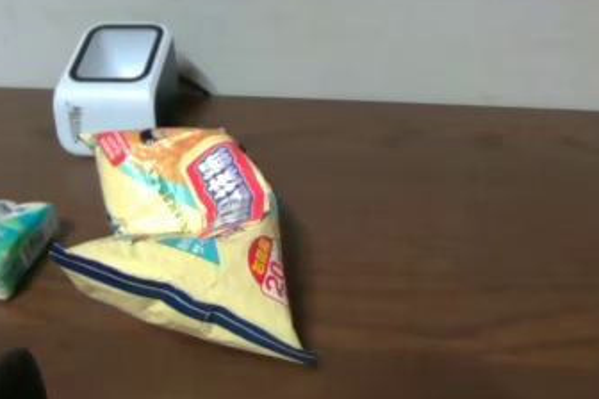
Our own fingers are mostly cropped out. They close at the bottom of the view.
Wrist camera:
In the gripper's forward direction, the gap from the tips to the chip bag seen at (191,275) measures 16.0 centimetres.
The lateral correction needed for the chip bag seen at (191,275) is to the left.
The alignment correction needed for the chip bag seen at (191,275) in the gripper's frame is 6.5 centimetres left and 8.4 centimetres down.
